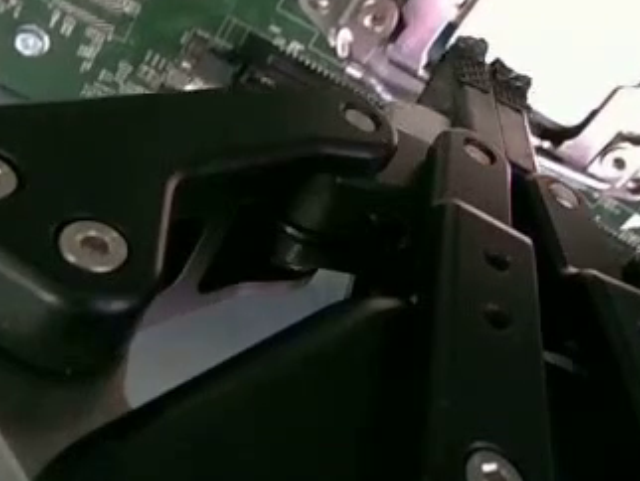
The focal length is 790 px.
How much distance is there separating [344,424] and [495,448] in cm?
1.4

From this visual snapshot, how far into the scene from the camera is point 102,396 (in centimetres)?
7.6

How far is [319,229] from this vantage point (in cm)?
10.9

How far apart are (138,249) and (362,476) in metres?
0.029

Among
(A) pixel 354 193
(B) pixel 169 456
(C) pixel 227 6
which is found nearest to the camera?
(B) pixel 169 456

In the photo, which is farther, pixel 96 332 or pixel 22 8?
pixel 22 8

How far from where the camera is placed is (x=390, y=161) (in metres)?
0.114

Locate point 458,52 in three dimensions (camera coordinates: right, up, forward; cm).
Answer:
(2.7, 3.7, 15.1)

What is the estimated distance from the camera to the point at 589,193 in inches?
7.79

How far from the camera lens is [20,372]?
0.075 meters

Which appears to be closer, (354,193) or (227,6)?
(354,193)

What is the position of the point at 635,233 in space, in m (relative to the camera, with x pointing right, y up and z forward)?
(0.085, 0.002, 0.206)

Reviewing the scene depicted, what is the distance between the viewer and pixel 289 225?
10.9 centimetres

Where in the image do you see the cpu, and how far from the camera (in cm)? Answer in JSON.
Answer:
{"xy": [581, 10], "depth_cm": 16.1}

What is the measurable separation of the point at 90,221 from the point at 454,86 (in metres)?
0.082

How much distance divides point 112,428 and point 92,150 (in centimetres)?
3.2

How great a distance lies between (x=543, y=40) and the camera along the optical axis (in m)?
0.166

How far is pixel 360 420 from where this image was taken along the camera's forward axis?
0.074 metres
